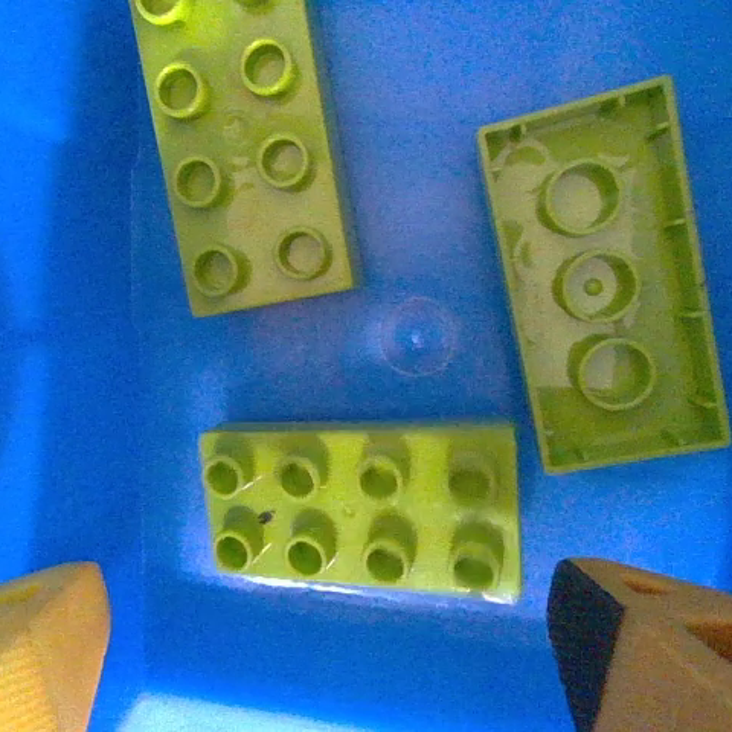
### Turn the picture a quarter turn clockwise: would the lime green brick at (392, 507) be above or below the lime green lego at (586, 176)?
above

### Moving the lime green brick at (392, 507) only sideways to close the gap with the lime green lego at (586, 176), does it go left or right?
right

